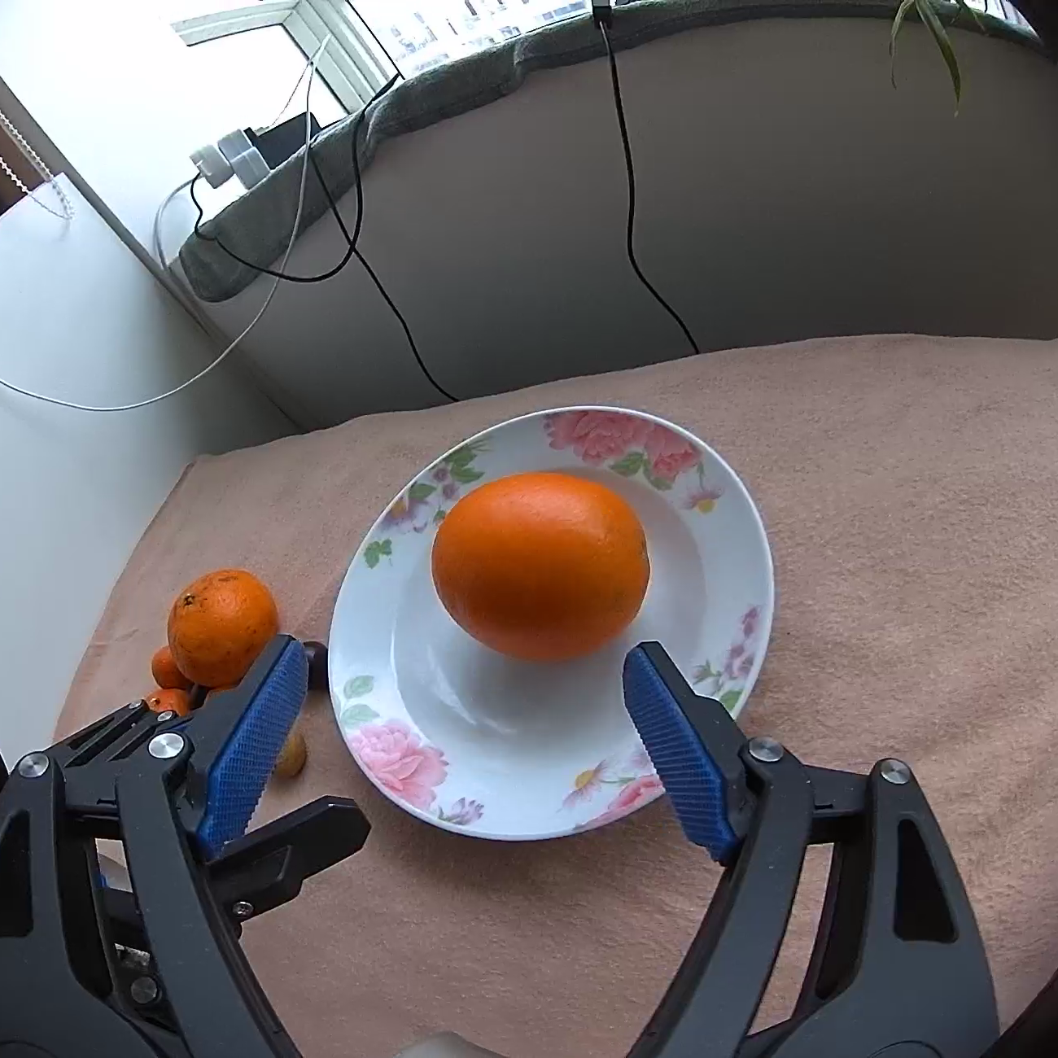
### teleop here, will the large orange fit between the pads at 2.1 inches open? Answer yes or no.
no

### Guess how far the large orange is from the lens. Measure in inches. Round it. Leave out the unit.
6

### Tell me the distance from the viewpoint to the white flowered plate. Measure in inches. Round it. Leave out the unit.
6

